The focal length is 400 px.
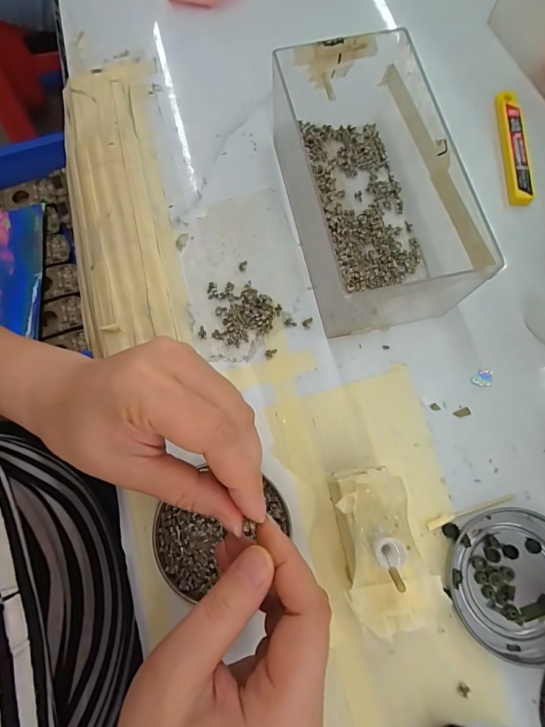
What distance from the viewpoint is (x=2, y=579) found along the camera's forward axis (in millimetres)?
176

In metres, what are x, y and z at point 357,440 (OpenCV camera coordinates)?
(0.054, 0.049, 0.262)

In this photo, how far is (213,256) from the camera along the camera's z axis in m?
0.296

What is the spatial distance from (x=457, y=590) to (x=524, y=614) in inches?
1.55

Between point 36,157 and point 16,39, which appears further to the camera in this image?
point 16,39

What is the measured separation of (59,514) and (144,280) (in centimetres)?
18.6

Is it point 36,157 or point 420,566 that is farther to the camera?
point 36,157

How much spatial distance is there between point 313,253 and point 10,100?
5.115 feet

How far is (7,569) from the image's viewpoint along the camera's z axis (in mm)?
180

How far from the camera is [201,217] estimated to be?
307 mm

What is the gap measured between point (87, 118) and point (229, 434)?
316 mm

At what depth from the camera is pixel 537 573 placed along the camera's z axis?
242 mm

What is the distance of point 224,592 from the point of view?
0.163 metres

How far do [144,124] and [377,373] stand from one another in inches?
10.85

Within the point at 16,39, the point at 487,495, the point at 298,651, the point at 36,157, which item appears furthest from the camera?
the point at 16,39

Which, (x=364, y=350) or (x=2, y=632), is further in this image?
(x=364, y=350)

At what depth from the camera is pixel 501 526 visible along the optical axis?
0.249 m

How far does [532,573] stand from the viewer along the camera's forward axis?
24.2 centimetres

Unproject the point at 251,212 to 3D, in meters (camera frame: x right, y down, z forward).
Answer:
(-0.017, -0.116, 0.309)

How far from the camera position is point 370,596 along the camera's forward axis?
20.5 centimetres

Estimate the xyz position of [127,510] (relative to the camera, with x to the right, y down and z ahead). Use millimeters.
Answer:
(-89, 90, 244)

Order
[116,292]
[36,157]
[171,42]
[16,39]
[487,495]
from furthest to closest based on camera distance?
[16,39] > [36,157] > [171,42] > [116,292] > [487,495]

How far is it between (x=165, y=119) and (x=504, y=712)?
1.509 ft
